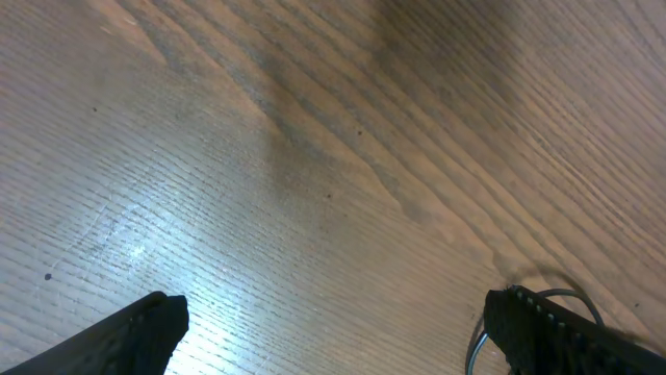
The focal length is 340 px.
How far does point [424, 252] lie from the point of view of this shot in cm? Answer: 22.9 centimetres
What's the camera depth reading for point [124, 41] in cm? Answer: 17.4 centimetres
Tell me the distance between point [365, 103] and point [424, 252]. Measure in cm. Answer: 10.6 centimetres
